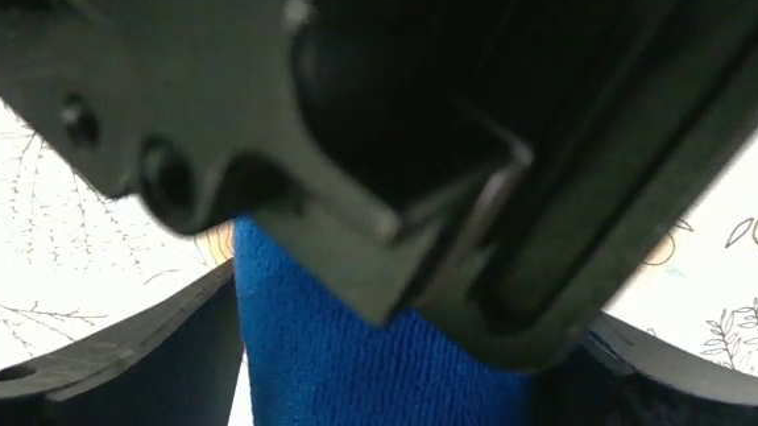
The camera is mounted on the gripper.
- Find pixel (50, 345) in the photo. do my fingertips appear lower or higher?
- higher
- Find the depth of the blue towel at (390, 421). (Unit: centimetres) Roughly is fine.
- 9 centimeters
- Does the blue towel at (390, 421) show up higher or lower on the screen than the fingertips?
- lower
